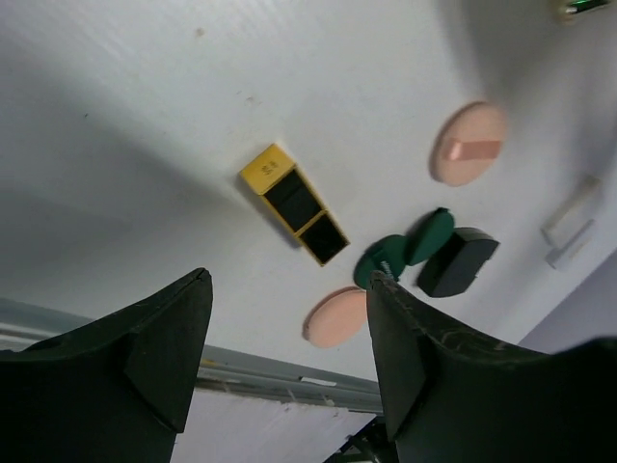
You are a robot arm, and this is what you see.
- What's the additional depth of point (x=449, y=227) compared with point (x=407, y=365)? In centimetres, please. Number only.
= 21.6
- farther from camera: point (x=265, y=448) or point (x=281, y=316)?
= point (x=265, y=448)
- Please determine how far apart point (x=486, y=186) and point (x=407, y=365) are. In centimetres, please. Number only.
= 26.8
